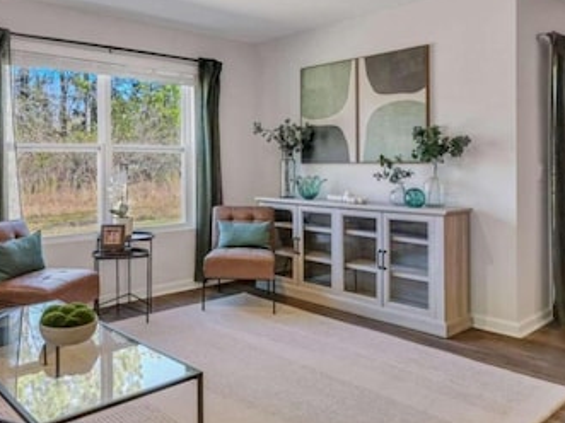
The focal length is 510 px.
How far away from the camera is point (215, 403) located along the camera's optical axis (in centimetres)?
264

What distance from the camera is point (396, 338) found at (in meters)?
3.77

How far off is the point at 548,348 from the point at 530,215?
2.99ft

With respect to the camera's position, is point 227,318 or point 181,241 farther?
point 181,241

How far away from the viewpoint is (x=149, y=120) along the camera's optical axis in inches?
179

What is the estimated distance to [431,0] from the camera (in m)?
4.10

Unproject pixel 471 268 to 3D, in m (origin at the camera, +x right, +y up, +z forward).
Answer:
(1.35, -0.41, 4.11)

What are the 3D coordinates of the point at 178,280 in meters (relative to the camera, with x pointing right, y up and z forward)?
(-1.00, -0.65, 4.80)

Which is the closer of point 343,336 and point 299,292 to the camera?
point 343,336

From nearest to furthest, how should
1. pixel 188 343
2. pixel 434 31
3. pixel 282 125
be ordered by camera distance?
1. pixel 188 343
2. pixel 434 31
3. pixel 282 125

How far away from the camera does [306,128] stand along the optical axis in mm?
4990

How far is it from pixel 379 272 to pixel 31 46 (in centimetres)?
317

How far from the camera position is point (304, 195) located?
4831mm

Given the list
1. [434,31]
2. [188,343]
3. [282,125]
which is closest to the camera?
[188,343]

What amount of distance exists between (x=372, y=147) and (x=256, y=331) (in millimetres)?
1880

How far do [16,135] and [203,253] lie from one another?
203 centimetres

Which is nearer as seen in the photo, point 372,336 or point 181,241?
point 372,336

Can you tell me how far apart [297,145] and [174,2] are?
1828mm

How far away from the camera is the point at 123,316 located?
396 cm

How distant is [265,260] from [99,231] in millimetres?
1376

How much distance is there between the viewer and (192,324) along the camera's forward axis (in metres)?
3.83

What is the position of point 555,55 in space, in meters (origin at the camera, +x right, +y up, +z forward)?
(1.96, 1.16, 4.12)

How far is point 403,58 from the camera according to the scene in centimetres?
428
